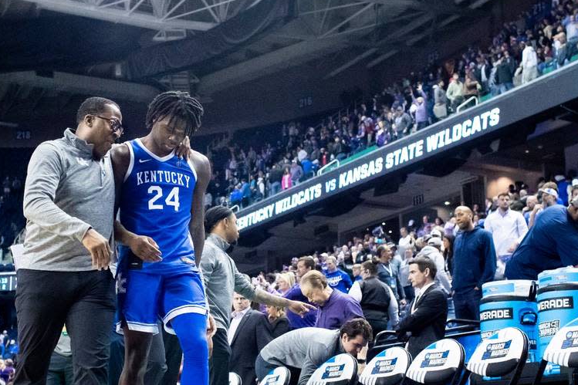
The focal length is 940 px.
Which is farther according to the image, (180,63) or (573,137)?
(180,63)

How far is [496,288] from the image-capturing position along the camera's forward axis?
5635mm

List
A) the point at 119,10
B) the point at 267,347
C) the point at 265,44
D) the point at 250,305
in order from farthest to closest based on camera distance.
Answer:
the point at 265,44 → the point at 119,10 → the point at 250,305 → the point at 267,347

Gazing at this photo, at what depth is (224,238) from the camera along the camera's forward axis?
577 centimetres

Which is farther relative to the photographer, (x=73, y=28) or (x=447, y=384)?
(x=73, y=28)

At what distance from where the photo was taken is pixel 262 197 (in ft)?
84.1

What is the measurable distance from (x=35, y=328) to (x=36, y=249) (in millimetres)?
321

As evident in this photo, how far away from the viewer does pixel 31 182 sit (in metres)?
3.79

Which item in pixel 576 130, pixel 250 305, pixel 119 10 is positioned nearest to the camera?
pixel 250 305

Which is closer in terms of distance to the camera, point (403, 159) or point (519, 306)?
point (519, 306)

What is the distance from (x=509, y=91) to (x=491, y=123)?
0.66 m

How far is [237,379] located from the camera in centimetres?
765

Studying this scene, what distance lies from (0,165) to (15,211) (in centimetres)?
301

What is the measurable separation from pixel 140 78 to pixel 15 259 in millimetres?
26182

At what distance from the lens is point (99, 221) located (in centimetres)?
390

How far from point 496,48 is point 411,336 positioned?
49.6 ft

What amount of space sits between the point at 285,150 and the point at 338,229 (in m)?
2.98

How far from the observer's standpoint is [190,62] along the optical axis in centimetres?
2662

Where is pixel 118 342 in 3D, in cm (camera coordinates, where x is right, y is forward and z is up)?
(-115, 628, -101)

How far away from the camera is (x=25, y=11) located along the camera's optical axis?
28125 mm

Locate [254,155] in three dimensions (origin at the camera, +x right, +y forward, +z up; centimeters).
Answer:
(-107, 2911, 114)

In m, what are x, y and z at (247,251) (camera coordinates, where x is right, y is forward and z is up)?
(-1.27, 28.58, -1.78)

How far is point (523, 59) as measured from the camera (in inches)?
681
